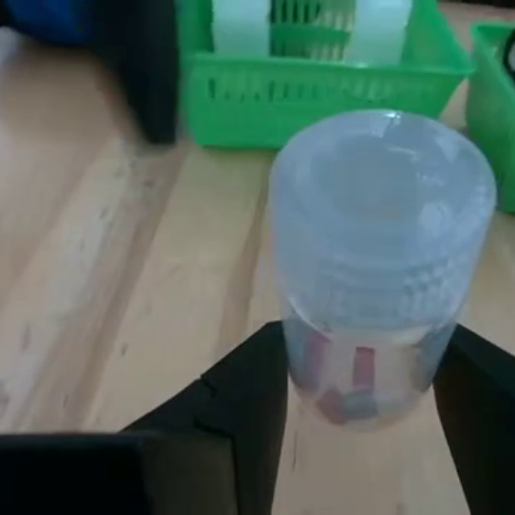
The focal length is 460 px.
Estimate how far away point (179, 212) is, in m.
0.217
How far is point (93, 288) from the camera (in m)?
0.184
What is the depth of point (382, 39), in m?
0.275
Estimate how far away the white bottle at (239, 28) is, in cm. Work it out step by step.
True size: about 3.2 cm
Edge pixels: (212, 28), (269, 28)
Size in pixels = 269 - 212 = 57 px
Depth = focal length * true size / size in pixels = 460 * 3.2 / 57 = 25.8 cm
